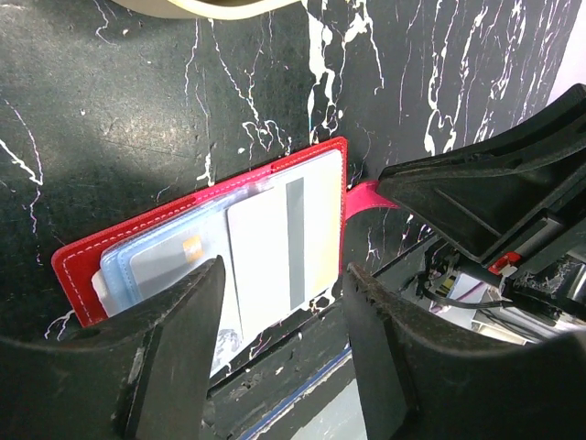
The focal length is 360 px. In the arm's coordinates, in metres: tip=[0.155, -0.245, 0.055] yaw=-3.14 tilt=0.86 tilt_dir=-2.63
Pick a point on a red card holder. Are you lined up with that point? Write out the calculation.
Red card holder: pixel (76, 261)
Where the gripper would land, going straight down: (235, 240)
Offset right in the picture ≈ -0.064 m
Offset up in the picture ≈ 0.014 m (as if seen from straight overhead; perspective puts the point's pixel below the landing spot)
Picture right, in the arm's axes = (cos(yaw), sin(yaw)) = (cos(-3.14), sin(-3.14)) = (-1.000, -0.002)
Picture up, in the arm's axes = (-sin(yaw), cos(yaw)) = (0.002, -1.000)
Move = offset right · picture right + offset up · picture up = -0.064 · (-1.000, -0.002) + 0.014 · (0.002, -1.000) = (0.064, -0.014) m
New position = tip + move = (0.155, -0.245) + (0.064, -0.014) = (0.219, -0.259) m
Length of the move = √(0.064² + (-0.014)²) = 0.066 m
Lined up (within 0.02 m)? 0.066 ≥ 0.02, so no
